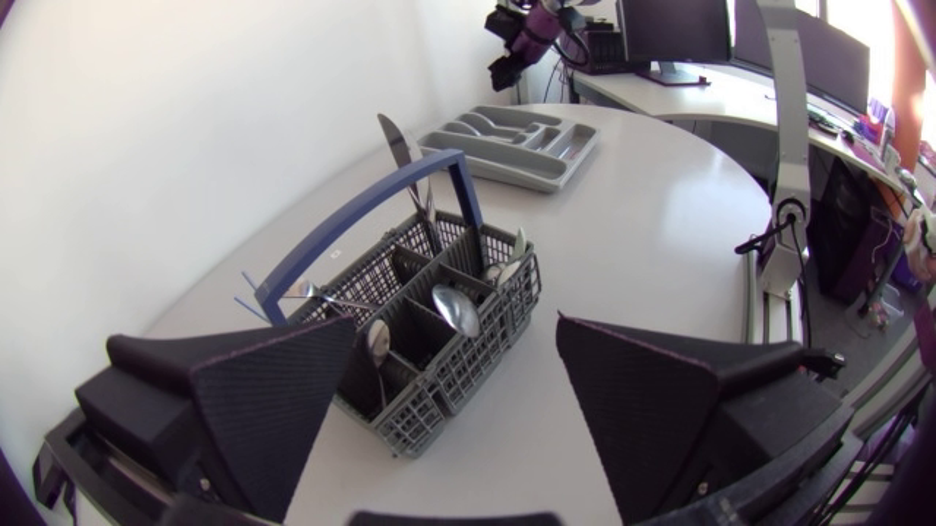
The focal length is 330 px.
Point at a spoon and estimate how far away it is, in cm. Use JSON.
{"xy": [457, 307], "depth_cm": 20.6}
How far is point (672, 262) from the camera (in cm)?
39.8
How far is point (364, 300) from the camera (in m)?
0.347
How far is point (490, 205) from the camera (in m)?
0.578
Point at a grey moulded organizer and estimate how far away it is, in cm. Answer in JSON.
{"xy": [524, 146], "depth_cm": 64.2}
